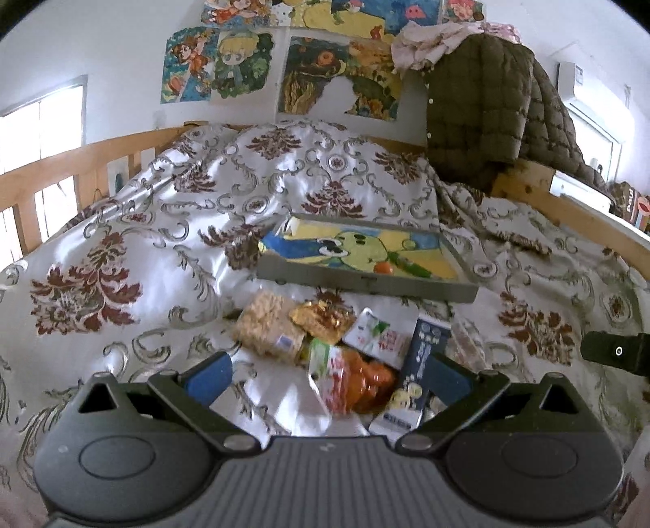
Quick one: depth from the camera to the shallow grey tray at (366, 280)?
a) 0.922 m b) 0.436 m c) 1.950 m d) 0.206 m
b
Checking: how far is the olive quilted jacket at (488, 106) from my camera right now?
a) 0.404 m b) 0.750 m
b
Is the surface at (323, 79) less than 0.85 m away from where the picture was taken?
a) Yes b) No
b
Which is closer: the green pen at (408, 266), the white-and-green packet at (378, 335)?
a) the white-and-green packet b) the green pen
a
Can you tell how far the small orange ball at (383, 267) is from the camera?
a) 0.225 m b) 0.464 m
b
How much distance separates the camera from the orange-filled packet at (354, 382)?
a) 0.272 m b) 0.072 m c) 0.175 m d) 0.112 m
a
